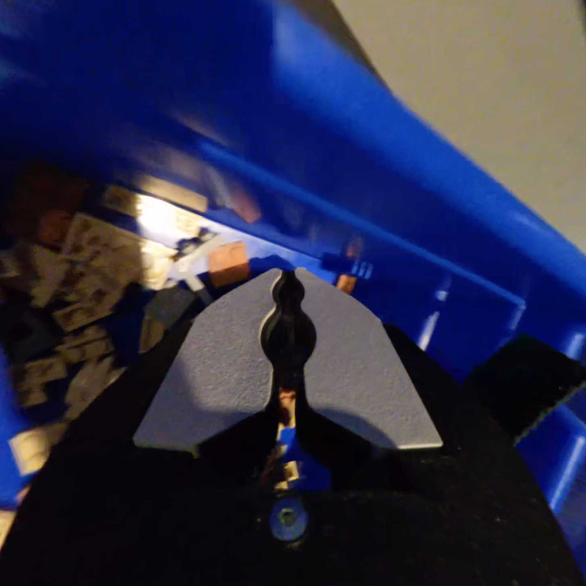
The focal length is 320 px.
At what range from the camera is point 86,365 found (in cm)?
11.7

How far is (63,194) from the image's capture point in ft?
0.333

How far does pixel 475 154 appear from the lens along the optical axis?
18.9 centimetres

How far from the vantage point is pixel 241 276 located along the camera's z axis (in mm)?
135

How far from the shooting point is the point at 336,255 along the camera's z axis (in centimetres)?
13.1

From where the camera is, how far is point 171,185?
0.091 m

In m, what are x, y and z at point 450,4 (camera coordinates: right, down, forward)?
(0.075, -0.138, 0.157)

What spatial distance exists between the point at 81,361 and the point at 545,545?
0.442 feet

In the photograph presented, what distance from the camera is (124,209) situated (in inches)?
4.31

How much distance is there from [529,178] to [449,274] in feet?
0.592

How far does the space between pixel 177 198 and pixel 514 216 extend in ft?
0.312

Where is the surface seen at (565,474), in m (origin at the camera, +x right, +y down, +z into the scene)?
(0.072, 0.048, 0.088)

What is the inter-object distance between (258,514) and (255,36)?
0.061m

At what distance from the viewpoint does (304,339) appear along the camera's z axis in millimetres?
99

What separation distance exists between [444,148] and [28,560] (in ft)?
0.272

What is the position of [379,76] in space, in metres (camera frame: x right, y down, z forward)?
(0.039, -0.098, 0.149)

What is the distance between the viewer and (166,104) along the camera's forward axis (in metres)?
0.046
